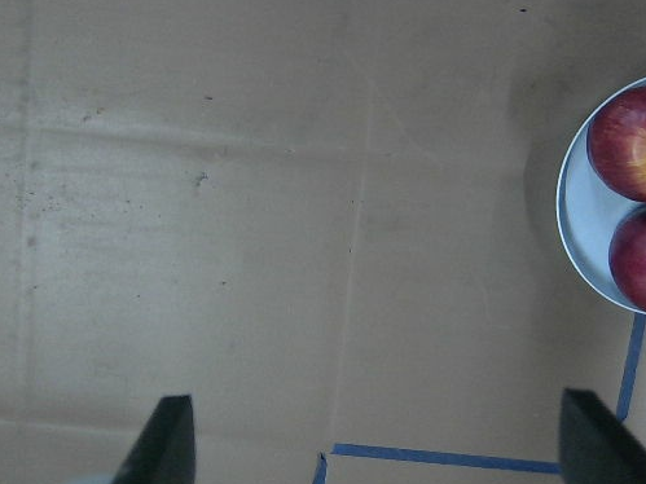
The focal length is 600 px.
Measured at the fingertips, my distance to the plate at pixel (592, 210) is 13.9 inches.
